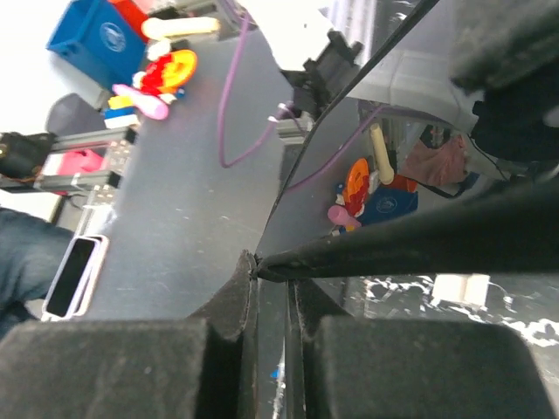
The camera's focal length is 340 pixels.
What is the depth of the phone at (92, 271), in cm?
62.9
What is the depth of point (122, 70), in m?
2.13
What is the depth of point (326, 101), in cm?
44.5
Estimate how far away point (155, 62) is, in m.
0.76
